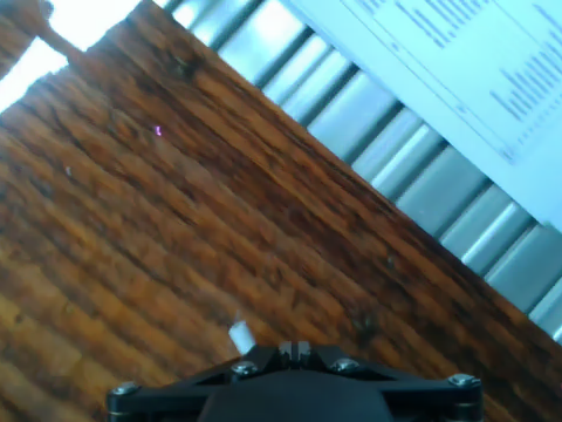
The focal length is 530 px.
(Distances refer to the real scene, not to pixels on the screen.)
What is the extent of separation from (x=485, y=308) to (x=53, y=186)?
29.6cm

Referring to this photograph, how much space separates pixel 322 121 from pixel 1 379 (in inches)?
10.58

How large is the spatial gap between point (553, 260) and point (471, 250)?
0.055 meters

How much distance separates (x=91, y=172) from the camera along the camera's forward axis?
0.355 meters

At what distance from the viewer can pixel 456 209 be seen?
347 mm

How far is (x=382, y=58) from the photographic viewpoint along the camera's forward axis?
348mm

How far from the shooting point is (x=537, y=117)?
344 mm

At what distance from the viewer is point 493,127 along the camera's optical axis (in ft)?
1.131

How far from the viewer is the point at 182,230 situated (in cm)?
35.2

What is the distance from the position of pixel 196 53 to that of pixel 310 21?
3.11 inches

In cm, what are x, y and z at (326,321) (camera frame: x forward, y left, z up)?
(34.9, -3.0, -7.3)

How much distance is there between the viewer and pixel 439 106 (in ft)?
1.137

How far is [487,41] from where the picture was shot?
345 millimetres

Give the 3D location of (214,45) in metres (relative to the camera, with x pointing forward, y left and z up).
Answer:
(0.354, 0.044, 0.110)

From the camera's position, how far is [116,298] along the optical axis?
1.159 ft

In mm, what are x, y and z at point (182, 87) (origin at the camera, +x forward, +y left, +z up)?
(354, 65, 82)

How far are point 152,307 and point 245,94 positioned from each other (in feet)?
0.502

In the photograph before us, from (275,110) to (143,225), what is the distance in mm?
116
